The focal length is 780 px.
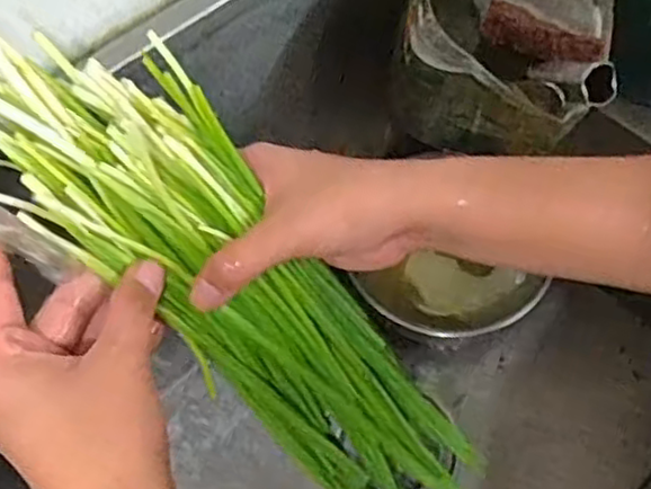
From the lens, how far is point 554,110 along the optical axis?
0.466 meters

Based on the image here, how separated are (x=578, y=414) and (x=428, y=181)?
0.393 metres

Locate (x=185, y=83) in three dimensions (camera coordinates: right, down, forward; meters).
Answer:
(-0.061, -0.070, 0.342)

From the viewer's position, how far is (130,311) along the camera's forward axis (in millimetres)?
328

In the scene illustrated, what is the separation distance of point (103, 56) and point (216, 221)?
148 millimetres

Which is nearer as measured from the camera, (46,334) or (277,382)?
(46,334)

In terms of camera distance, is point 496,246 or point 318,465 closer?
point 496,246

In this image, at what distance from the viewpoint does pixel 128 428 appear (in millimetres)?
295

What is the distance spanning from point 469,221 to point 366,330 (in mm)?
90

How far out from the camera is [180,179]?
355mm

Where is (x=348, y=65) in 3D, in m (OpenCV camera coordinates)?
(0.019, -0.150, 0.650)

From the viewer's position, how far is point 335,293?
40.4 centimetres

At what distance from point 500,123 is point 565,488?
0.315 metres

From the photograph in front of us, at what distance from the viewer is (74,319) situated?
341 mm

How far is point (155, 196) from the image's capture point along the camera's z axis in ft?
1.157

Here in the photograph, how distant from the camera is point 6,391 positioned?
0.972 feet

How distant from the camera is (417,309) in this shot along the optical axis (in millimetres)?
715

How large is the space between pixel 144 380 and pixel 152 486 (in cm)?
4.4

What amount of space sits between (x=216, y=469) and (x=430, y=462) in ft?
0.810

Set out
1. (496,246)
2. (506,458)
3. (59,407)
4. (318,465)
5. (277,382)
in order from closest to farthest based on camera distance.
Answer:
(59,407) < (496,246) < (277,382) < (318,465) < (506,458)

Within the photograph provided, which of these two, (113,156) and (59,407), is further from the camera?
(113,156)

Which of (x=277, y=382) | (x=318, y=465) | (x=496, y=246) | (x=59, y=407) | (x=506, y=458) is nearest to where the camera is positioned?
(x=59, y=407)

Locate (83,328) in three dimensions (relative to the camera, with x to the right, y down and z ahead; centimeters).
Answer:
(-10.6, 3.7, 34.4)
